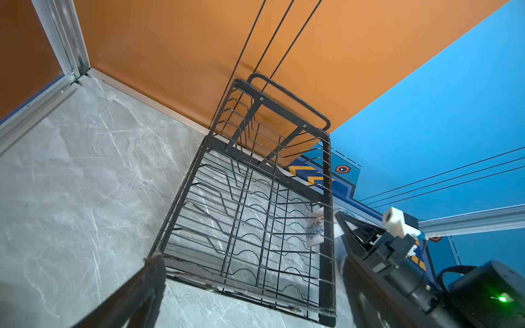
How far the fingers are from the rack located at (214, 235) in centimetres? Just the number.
36.0
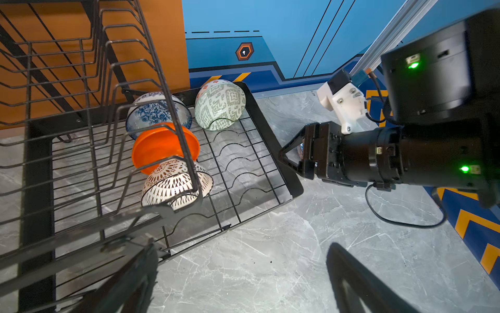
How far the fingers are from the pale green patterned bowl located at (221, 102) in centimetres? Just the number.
29.9
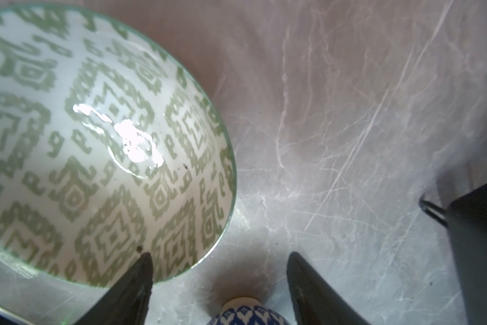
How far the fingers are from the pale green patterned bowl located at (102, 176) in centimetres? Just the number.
8.4
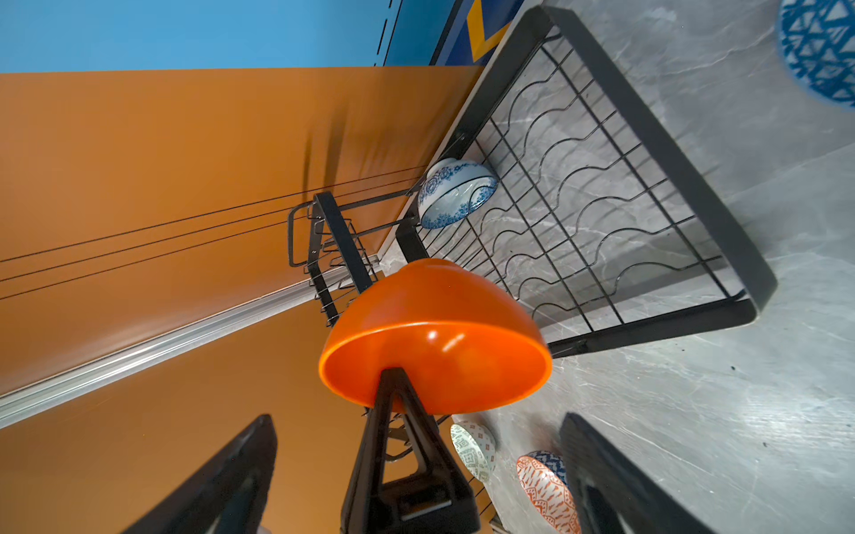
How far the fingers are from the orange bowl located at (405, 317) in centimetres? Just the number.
4.3
